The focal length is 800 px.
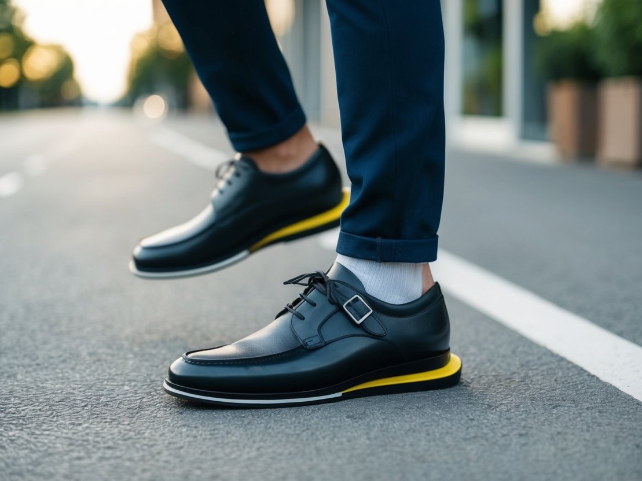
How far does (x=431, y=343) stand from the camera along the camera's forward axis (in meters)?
1.21

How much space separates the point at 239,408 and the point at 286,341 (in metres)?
0.12

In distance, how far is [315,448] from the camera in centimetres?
98

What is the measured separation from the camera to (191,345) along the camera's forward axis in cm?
151

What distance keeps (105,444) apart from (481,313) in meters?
0.98

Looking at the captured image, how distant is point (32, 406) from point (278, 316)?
1.25 ft

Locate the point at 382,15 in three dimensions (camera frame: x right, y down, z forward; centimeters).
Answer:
(9, -32, 112)

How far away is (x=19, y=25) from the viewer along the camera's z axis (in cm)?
5888

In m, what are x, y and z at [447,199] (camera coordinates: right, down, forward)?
(0.67, -0.22, 4.22)

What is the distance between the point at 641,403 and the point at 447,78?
33.5 ft

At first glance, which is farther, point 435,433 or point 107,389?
point 107,389

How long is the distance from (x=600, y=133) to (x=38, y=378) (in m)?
5.72

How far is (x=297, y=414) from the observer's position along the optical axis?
1110 millimetres

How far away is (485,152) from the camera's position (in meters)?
8.35

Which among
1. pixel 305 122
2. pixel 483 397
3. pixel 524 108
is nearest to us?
pixel 483 397

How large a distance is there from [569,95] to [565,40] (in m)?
1.08

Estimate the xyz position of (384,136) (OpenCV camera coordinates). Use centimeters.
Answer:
(9, -15, 116)

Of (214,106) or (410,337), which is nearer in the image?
(410,337)

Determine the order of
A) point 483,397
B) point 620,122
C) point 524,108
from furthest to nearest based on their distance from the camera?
point 524,108 → point 620,122 → point 483,397

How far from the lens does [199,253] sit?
153cm

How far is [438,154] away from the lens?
1210mm

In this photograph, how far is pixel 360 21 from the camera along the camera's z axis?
1129 millimetres

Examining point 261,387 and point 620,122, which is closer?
point 261,387
